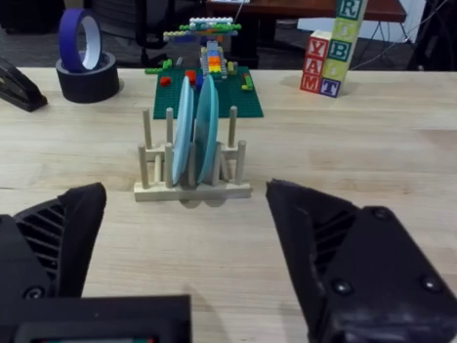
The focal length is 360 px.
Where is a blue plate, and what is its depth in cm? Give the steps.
Pixel: (206, 119)
Edges: (202, 180), (209, 76)
Span in the image = √((209 - 202)² + (180 - 76)²) = 104 px
Actual span ≈ 10.4 cm
Distance = focal length · actual span / span in the image = 360 · 10.4 / 104 = 36.0 cm
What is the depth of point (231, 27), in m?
0.528
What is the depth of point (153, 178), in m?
0.420
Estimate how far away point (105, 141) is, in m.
0.481
